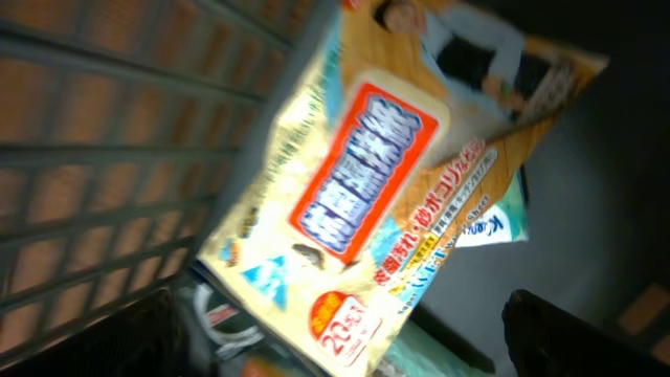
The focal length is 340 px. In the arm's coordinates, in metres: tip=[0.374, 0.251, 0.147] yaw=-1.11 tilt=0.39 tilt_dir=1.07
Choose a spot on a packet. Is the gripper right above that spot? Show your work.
Packet: pixel (329, 246)
Going straight down, the gripper lands at: (371, 237)
Gap right in the image ≈ -0.022 m
Gap up in the image ≈ -0.007 m
Image right, in the arm's axes = (cos(yaw), sin(yaw)) = (cos(-1.11), sin(-1.11)) = (0.445, -0.896)
Image up, in the arm's axes = (-sin(yaw), cos(yaw)) = (0.896, 0.445)
Move = gap right × image right + gap up × image up = -0.022 × (0.445, -0.896) + (-0.007) × (0.896, 0.445) = (-0.016, 0.017) m
Goal = tip + move = (0.374, 0.251) + (-0.016, 0.017) = (0.358, 0.268) m
Distance to move = √((-0.016)² + 0.017²) = 0.023 m
Lined up (within 0.02 m)? 0.023 ≥ 0.02, so no
